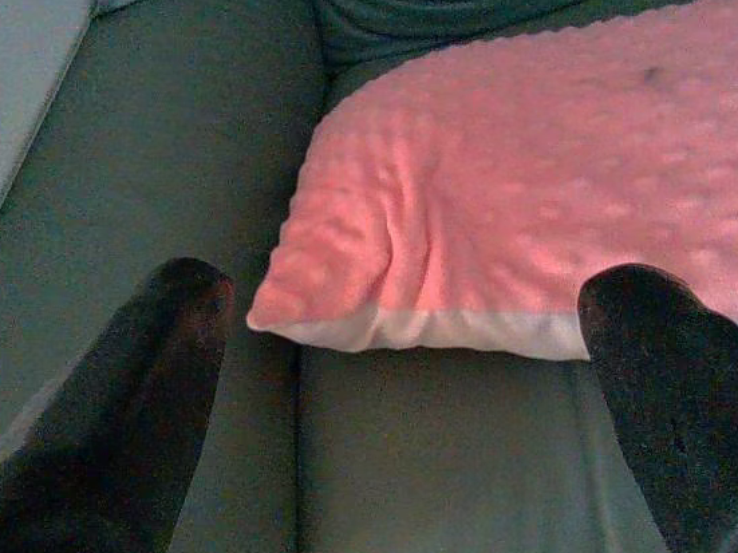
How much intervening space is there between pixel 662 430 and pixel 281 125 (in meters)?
0.37

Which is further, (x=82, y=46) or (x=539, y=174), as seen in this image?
(x=82, y=46)

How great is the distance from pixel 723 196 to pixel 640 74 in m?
0.09

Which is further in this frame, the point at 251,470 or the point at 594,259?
the point at 251,470

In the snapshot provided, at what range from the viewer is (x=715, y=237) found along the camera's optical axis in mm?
200

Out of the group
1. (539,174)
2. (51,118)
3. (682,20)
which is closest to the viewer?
(539,174)

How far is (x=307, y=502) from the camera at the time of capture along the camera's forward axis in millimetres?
292

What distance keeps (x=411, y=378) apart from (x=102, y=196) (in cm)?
19.8

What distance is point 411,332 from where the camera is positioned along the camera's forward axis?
0.25 m

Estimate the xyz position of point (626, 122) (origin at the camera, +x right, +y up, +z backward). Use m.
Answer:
(0.118, 0.070, -0.243)

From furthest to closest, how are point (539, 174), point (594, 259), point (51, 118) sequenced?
1. point (51, 118)
2. point (539, 174)
3. point (594, 259)

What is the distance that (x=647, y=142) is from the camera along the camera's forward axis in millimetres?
232

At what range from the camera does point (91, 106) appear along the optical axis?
344mm

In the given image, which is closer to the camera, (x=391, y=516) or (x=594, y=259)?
(x=594, y=259)

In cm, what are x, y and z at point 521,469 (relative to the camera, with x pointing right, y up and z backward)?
(7.3, -9.2, -26.0)

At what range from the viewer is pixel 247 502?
10.27 inches

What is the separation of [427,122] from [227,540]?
22.2 cm

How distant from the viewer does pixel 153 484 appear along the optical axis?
0.07m

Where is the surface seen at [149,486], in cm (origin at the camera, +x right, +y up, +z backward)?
(-2.7, -2.6, -6.7)

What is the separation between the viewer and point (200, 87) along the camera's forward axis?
1.201ft

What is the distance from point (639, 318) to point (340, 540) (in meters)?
0.24

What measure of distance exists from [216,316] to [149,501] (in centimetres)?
3.4

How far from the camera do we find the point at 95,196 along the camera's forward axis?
0.30 m
